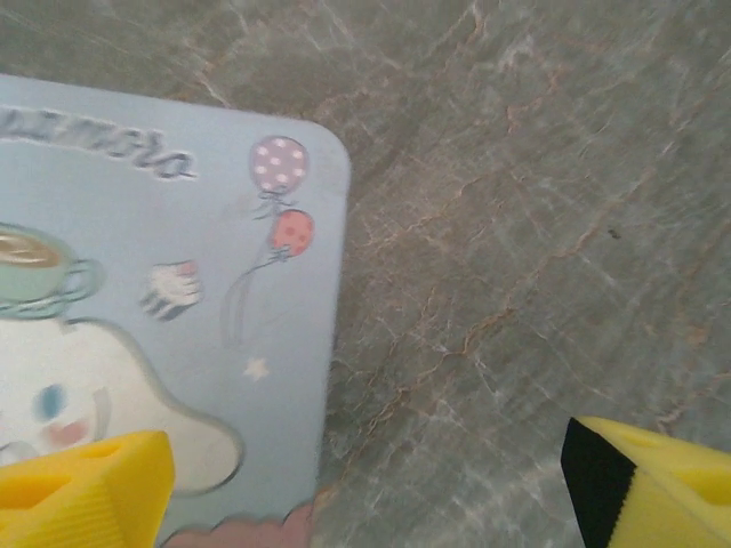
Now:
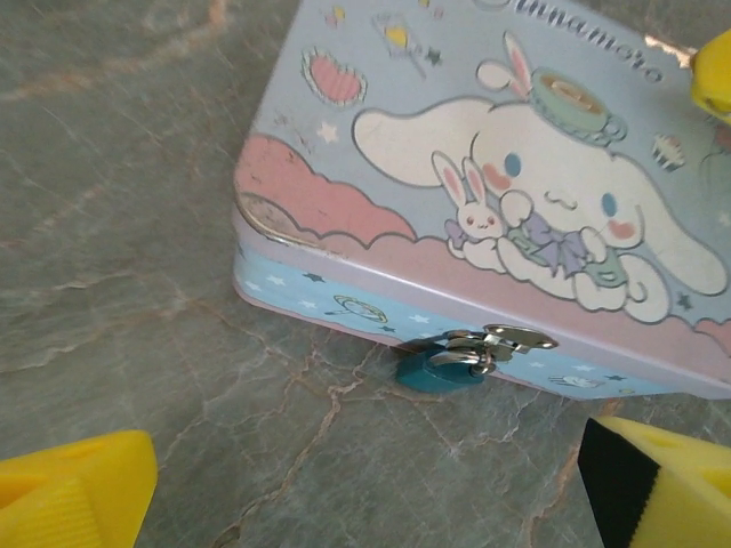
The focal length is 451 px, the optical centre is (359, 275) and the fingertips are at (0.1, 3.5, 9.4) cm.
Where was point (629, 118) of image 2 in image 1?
[111, 255]
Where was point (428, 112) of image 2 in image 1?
out of view
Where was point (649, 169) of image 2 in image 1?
[131, 327]
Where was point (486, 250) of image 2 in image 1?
out of view
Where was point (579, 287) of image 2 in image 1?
out of view
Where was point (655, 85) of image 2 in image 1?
[173, 181]
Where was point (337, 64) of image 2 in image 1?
out of view
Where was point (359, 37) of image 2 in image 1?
out of view
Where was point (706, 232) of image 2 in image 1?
[216, 397]
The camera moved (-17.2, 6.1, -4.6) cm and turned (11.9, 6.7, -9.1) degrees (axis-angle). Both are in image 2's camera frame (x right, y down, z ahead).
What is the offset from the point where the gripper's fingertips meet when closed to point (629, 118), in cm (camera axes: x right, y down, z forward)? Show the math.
Match in image 1: (111, 255)
Lens distortion: small
Without the rotation = (111, 255) rotated by (-11.9, -6.7, 9.1) degrees = (36, 304)
Shift in x = 36 − 629 = -593 px
Pixels from centre = 36 − 359 = -323 px
Depth = (focal length × move right − pixels from centre × move ahead) / shift = (451 × (-17.2) − (-323) × (-4.6)) / (-593) = (-7757.2 − 1485.8) / (-593) = -9243 / (-593) = 15.6 cm
Right of the camera ≈ 9.5 cm
Down from the camera ≈ -5.5 cm
Offset = (right, down, depth) − fingertips = (9.5, -5.5, 15.6) − (0.1, 3.5, 9.4) = (9.4, -9.0, 6.2) cm
If I closed now, would that point be between the fingertips? no
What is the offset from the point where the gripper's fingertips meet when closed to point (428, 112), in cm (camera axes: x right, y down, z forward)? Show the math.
Match in image 1: out of view, so can't triangulate
Depth ≈ 12.8 cm
Right of the camera = (x − centre x) × depth / focal length = (428 − 359) × 12.8 / 451 = 2.0 cm
Down from the camera = (y − centre y) × depth / focal length = (112 − 275) × 12.8 / 451 = -4.6 cm
Offset = (right, down, depth) − fingertips = (2.0, -4.6, 12.8) − (0.1, 3.5, 9.4) = (1.9, -8.1, 3.4) cm
If I closed now, would that point be between the fingertips? no
